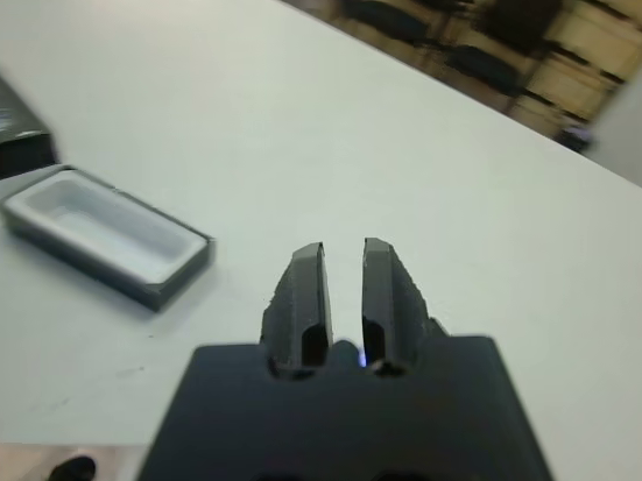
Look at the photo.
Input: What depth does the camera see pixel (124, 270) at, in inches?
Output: 7.4 in.
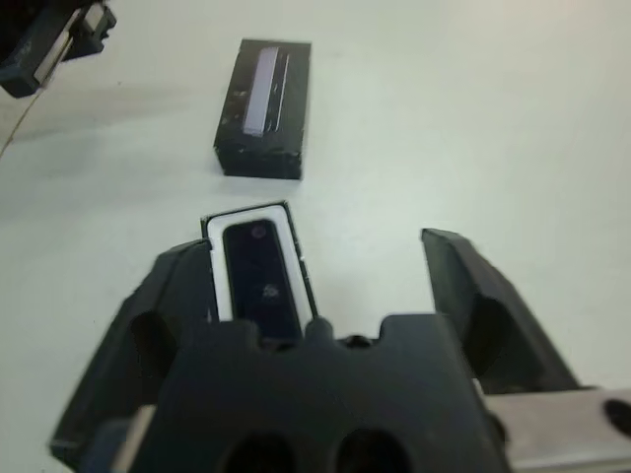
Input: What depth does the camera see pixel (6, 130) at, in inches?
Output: 7.9 in.
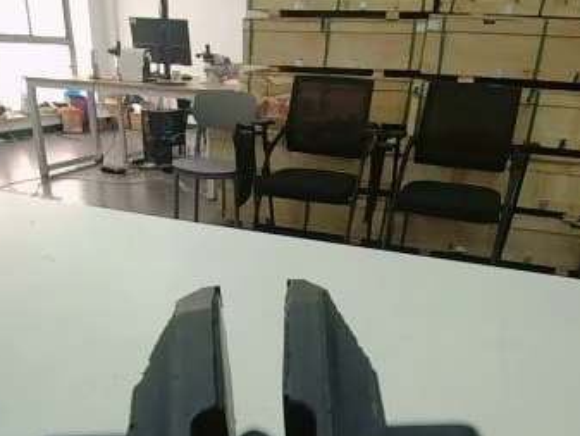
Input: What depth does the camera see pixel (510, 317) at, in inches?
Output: 19.5 in.
